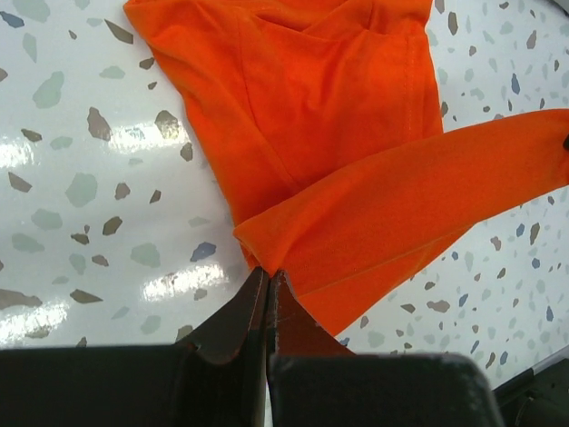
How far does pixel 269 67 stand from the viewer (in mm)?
245

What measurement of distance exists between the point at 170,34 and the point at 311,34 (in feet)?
0.335

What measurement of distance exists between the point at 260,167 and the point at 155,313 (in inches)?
4.82

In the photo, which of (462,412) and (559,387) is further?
(559,387)

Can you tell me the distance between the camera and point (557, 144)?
0.184 m

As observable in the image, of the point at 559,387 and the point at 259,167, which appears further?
the point at 559,387

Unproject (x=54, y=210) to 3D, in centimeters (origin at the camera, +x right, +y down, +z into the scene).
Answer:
(-13.7, -0.2, 21.2)

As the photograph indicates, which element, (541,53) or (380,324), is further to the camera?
(541,53)

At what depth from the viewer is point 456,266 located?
34.9 cm

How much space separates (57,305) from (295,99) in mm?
207

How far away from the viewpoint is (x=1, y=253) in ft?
0.666

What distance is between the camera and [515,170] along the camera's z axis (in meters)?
0.184

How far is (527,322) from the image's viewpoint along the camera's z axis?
0.402m

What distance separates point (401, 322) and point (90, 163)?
0.934ft

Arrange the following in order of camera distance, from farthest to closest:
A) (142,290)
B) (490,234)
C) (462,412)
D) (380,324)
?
(490,234)
(380,324)
(142,290)
(462,412)

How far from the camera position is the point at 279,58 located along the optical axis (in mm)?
248

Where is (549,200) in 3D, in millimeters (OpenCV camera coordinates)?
(307, -15, 401)

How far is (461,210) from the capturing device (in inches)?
7.26

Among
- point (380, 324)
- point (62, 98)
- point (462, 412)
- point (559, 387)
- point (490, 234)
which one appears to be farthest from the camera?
point (559, 387)

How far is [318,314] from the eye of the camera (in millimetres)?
267

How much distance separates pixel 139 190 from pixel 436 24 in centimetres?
29.2

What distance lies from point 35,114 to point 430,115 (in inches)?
11.51

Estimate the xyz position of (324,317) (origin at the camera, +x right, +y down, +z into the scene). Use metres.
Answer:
(0.031, 0.080, 0.270)
